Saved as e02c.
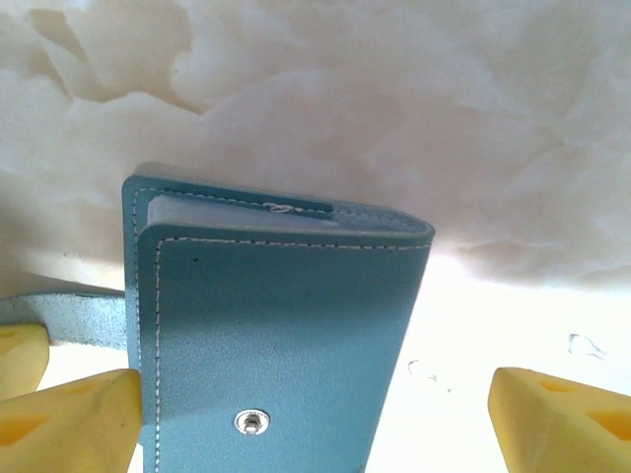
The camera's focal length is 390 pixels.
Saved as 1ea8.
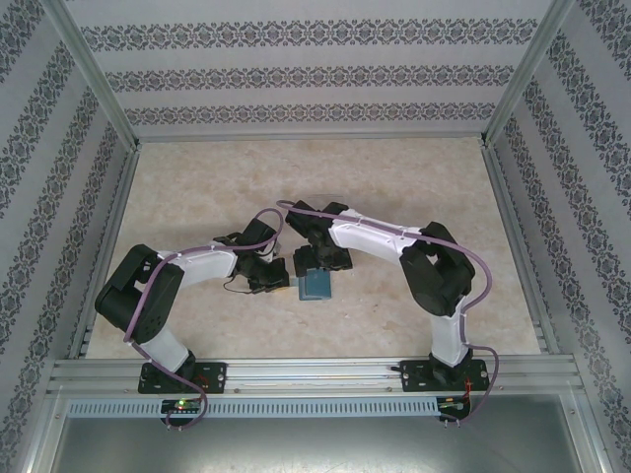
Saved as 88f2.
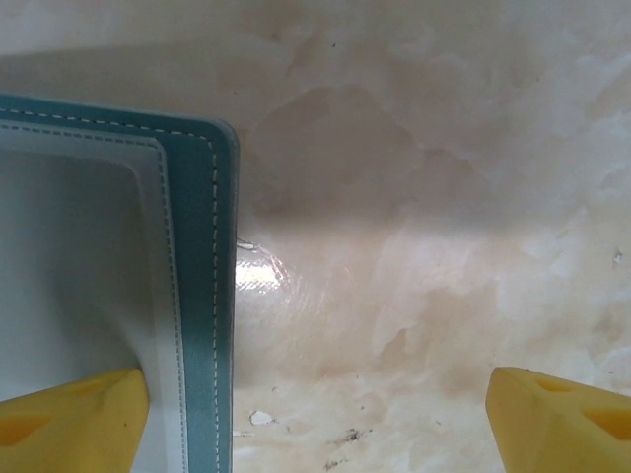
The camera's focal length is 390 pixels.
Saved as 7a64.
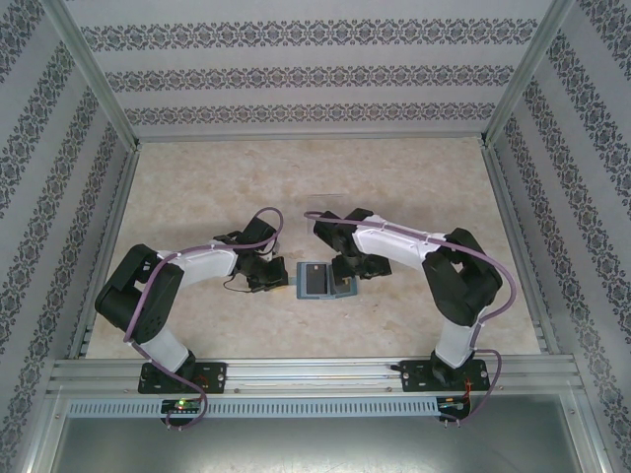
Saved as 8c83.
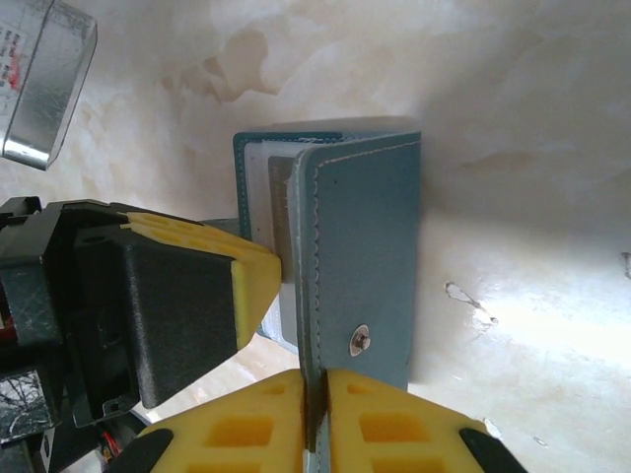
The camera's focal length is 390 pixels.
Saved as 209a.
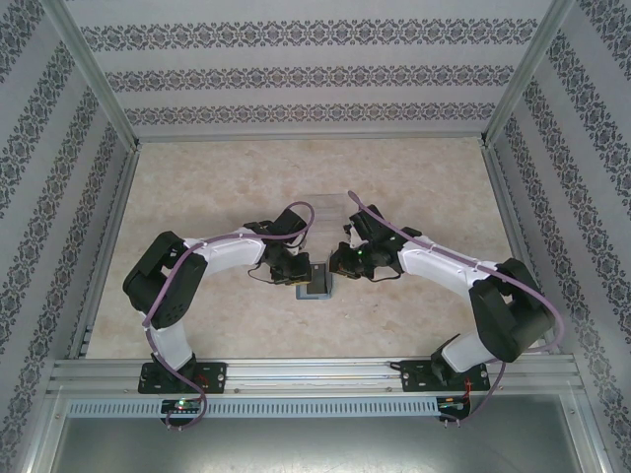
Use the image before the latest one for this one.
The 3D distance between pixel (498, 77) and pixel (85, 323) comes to 0.14 metres.
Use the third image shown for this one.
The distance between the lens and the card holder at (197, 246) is 0.10 metres.
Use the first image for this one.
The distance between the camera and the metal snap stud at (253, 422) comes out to 0.10 metres.
